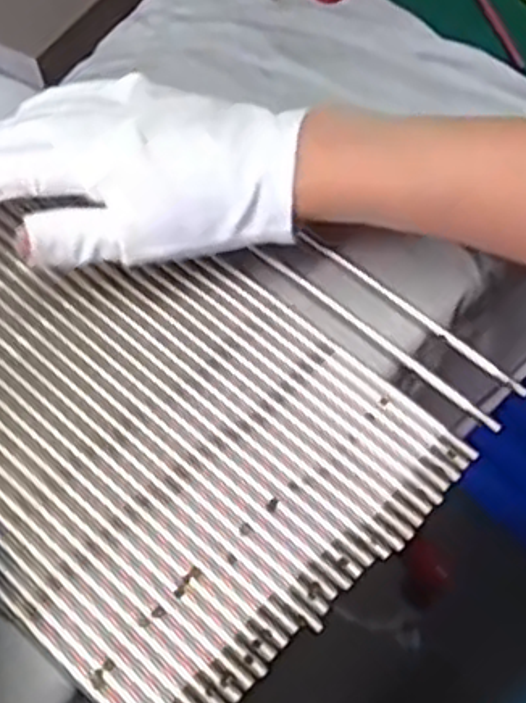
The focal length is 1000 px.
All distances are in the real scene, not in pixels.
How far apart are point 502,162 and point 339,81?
13.7 cm

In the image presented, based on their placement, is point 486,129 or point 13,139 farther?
point 13,139

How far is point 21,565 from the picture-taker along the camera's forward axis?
15.16 inches

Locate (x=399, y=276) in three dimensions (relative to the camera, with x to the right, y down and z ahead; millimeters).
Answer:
(61, -33, 439)

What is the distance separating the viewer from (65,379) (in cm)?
42.4

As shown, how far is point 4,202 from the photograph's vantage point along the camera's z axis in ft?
1.38

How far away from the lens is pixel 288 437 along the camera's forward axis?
0.41m

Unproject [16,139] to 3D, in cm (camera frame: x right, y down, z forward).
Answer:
(-10.6, -9.2, 43.3)

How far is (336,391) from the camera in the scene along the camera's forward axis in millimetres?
419

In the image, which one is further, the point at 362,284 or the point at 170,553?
the point at 362,284

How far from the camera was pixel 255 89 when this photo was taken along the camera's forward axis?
1.628 feet

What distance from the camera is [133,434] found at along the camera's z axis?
41.4 cm

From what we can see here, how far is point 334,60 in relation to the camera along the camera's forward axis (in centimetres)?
49.5

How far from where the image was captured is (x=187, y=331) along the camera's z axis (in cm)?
43.2

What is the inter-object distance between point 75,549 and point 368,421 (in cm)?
12.2

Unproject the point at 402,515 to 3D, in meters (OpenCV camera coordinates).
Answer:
(0.054, 0.062, 0.391)

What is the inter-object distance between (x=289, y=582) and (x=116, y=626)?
0.207 ft

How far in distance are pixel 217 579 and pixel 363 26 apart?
0.941 feet

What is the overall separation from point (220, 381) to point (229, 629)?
0.10 m

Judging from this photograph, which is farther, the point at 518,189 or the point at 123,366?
the point at 123,366

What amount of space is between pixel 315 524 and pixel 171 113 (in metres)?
0.18
